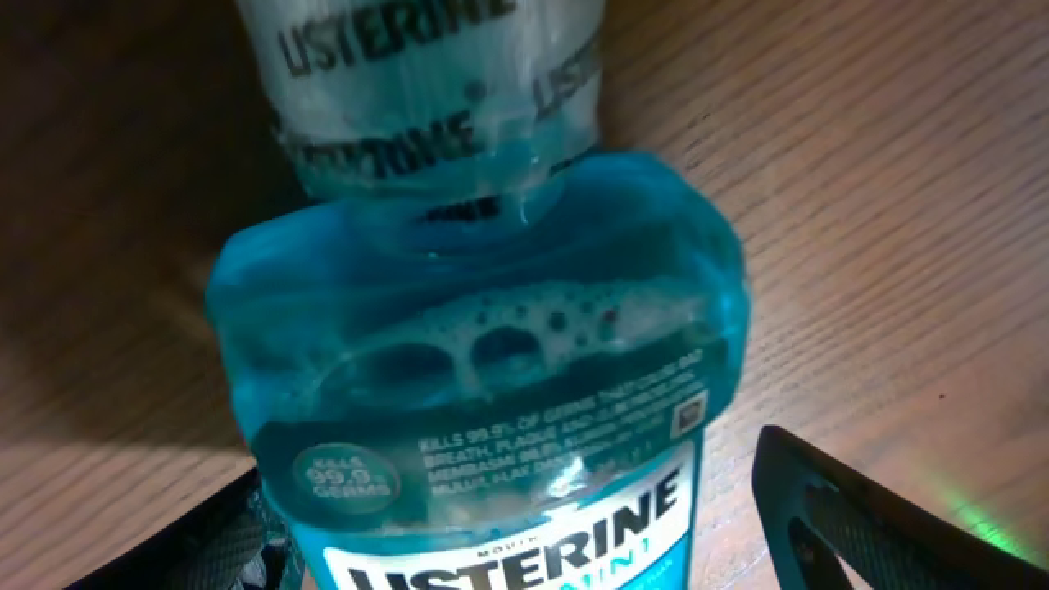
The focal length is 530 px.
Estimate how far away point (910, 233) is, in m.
0.112
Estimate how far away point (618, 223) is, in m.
0.062
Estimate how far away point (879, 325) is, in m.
0.123
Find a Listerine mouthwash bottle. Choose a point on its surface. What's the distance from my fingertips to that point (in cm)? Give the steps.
Where the fingertips would meet: at (518, 487), depth ≈ 9.5 cm
Listerine mouthwash bottle: at (479, 318), depth ≈ 5.8 cm
Ahead = object depth - fingertip depth = 5.8 - 9.5 = -3.7 cm
Right of the fingertips ≈ -0.4 cm
Down from the fingertips ≈ -3.2 cm
Straight-line distance = √(ahead² + right² + down²) = √((-3.7)² + (-0.4)² + (-3.2)²) = 4.9 cm
